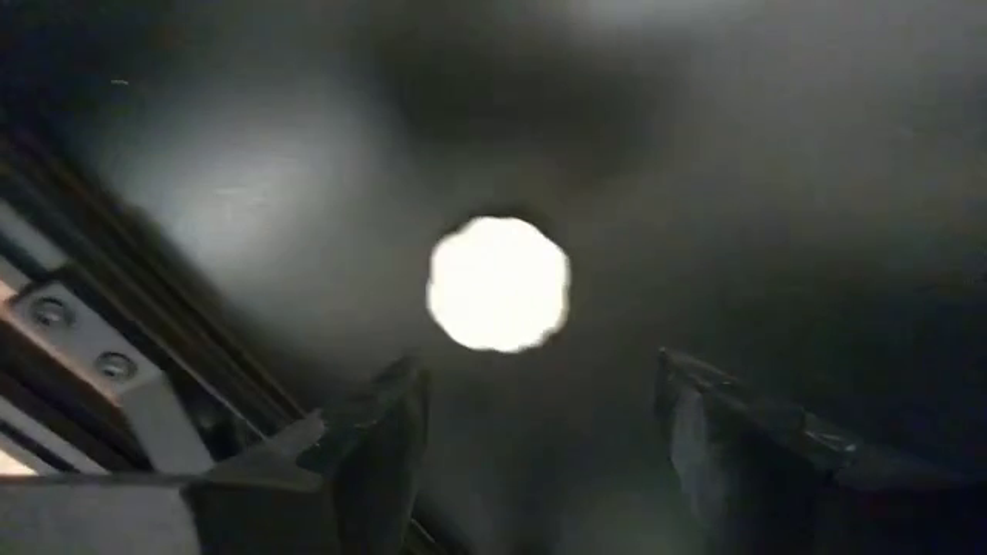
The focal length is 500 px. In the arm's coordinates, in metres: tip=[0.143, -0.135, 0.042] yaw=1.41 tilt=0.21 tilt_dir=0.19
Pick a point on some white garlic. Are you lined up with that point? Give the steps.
White garlic: pixel (497, 285)
Spot straight below the gripper: (522, 272)
Error right in the image ≈ -0.008 m
Error up in the image ≈ -0.003 m
Image right, in the arm's axes = (cos(yaw), sin(yaw)) = (cos(1.41), sin(1.41)) = (0.160, 0.987)
Image up, in the arm's axes = (-sin(yaw), cos(yaw)) = (-0.987, 0.160)
Move = error right * image right + error up * image up = -0.008 * (0.160, 0.987) + (-0.003) * (-0.987, 0.160) = (0.002, -0.008) m
New position = tip + move = (0.143, -0.135) + (0.002, -0.008) = (0.145, -0.143) m
Length of the move = sqrt(0.002^2 + (-0.008)^2) = 0.008 m
Lined up (within 0.02 m)? 0.008 < 0.02, so yes
